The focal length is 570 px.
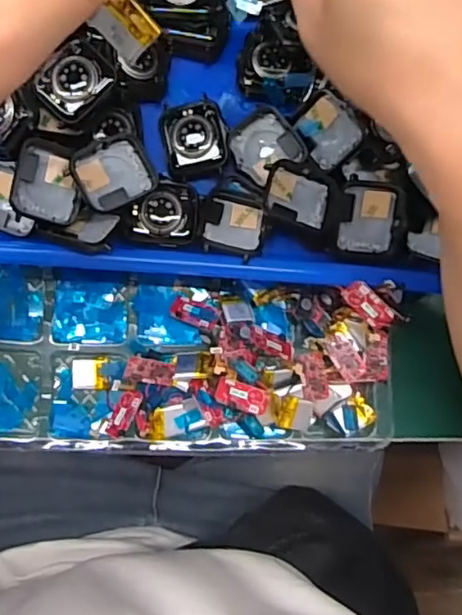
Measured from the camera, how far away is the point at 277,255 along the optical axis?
13.37 inches

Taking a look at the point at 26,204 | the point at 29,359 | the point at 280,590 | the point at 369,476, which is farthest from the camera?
the point at 369,476

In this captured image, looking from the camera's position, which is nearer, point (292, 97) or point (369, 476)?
point (292, 97)

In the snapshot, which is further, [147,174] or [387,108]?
[147,174]

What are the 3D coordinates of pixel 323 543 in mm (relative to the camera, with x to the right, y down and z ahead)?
(66, 170, 420)

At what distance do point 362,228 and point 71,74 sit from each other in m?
0.18

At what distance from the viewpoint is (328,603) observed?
358 millimetres

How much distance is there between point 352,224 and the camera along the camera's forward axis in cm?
33.6

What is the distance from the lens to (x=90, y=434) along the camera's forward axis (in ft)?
1.06

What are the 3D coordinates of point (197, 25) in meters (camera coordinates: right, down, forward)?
(-0.019, -0.160, 0.325)

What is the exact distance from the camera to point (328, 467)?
1.793 ft

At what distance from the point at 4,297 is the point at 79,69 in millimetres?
134

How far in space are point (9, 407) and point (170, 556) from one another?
14.9cm

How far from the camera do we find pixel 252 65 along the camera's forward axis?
1.113 ft

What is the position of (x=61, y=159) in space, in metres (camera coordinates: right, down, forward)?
(-0.092, -0.080, 0.301)

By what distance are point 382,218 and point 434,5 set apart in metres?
0.14

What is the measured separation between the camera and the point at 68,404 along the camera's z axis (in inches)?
12.83

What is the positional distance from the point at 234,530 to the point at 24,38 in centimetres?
39.4

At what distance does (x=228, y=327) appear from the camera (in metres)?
0.33

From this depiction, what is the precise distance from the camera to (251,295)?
338 millimetres

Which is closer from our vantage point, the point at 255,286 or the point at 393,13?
the point at 393,13

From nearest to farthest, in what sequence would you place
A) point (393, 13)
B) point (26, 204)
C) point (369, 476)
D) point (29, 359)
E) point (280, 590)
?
point (393, 13), point (26, 204), point (29, 359), point (280, 590), point (369, 476)

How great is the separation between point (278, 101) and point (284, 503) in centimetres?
30.2
